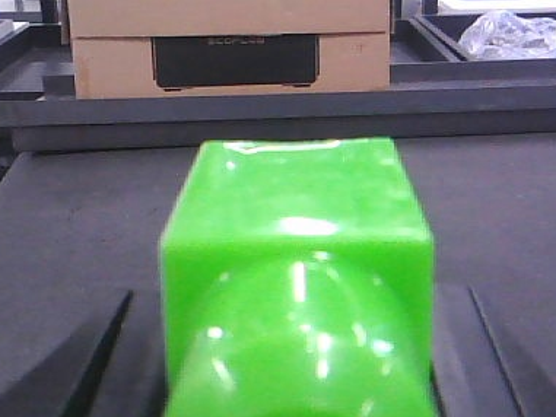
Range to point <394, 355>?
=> 0.080 m.
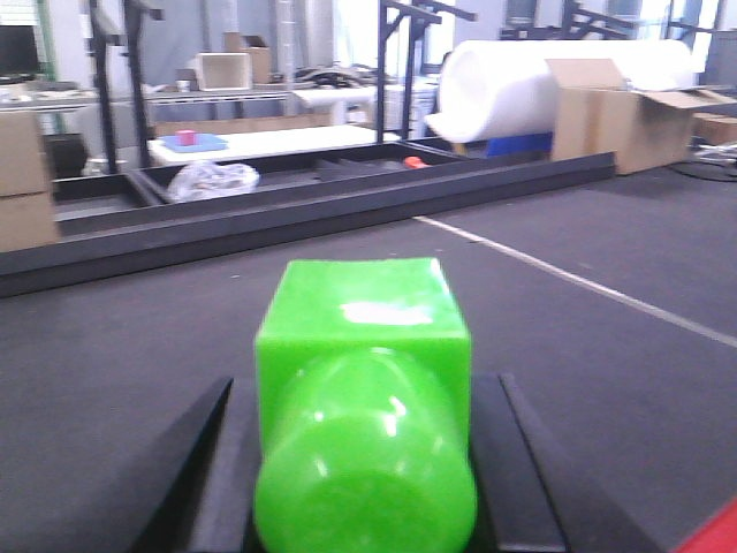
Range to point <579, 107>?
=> 1.710 m.
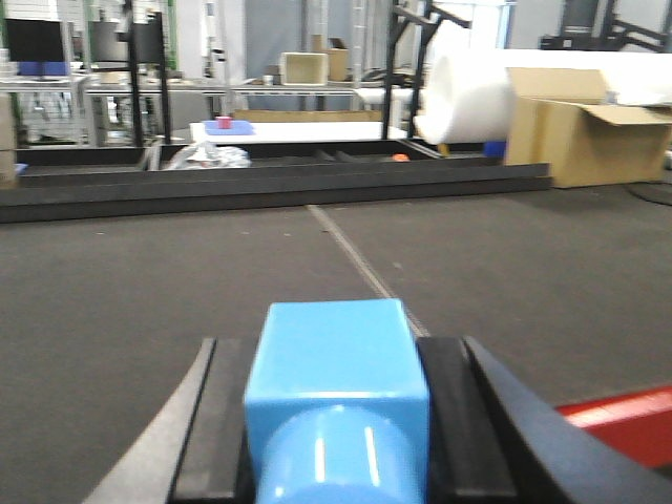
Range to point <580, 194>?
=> 1.511 m.
